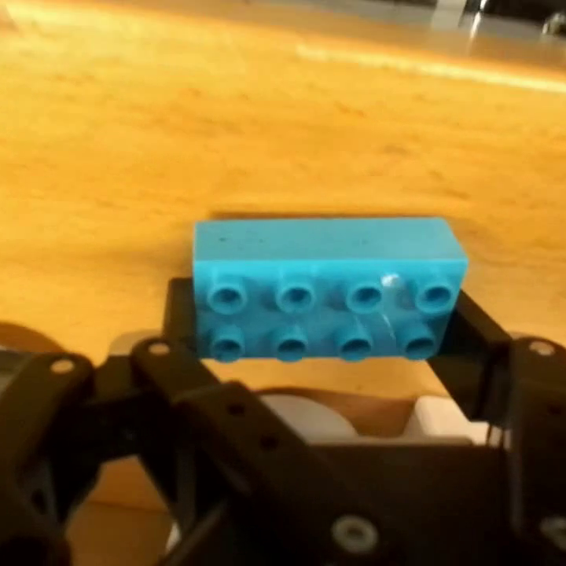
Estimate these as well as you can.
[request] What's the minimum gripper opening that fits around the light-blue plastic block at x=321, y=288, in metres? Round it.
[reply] Just about 0.04 metres.
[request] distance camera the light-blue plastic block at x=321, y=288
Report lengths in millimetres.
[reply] 141 millimetres.
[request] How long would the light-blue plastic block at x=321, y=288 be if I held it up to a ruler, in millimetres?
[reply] Probably 64 millimetres.
